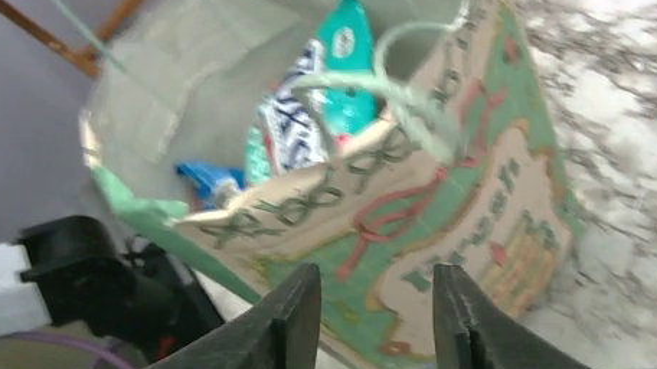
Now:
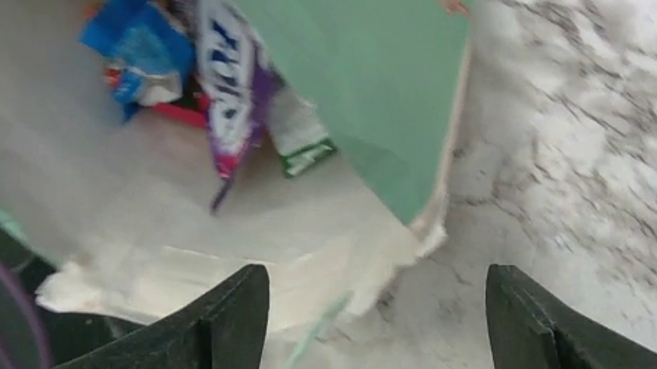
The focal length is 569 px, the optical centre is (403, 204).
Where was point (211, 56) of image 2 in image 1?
moved
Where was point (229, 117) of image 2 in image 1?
moved
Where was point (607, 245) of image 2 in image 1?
[650, 331]
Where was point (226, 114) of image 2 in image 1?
moved
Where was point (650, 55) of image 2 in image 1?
out of view
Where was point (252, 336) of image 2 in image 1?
on the gripper
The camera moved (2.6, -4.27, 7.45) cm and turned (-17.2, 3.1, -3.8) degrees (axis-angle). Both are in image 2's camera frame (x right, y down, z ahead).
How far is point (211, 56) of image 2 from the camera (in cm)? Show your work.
In image 1: it moved, so can't triangulate
Estimated depth ≈ 26.4 cm
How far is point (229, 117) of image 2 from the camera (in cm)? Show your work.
In image 1: it moved, so can't triangulate
Estimated depth ≈ 28.5 cm
